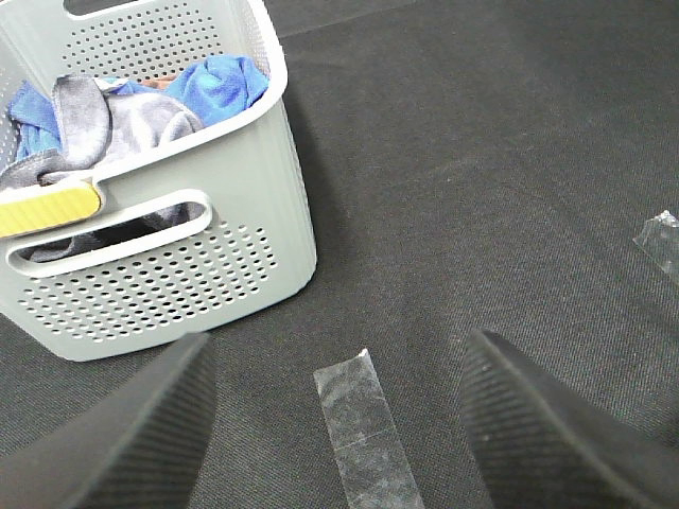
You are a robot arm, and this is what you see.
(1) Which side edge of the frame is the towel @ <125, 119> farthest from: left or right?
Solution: Right.
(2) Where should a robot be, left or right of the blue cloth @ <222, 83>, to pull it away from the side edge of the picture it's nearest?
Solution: Right.
